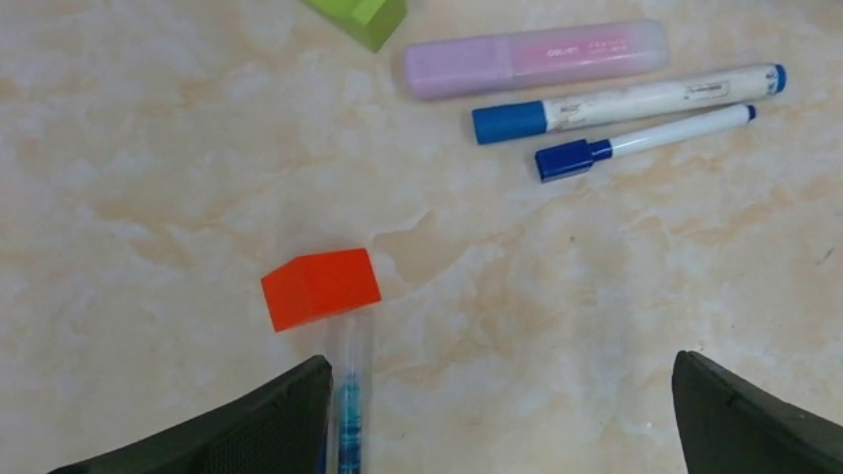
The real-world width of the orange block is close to 2.6 cm.
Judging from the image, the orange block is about 4.8 cm long.
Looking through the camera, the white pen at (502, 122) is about 24.8 cm away.
